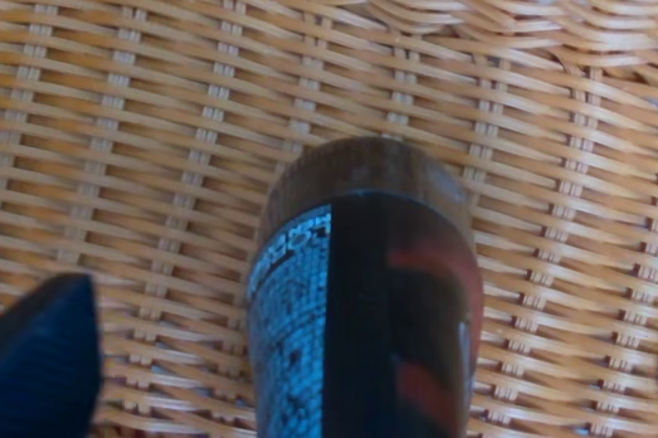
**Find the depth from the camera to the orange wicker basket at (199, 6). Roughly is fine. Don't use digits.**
Twenty centimetres

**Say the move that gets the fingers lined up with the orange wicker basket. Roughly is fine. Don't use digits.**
Five centimetres left, three centimetres up

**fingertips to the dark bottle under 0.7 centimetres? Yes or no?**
No

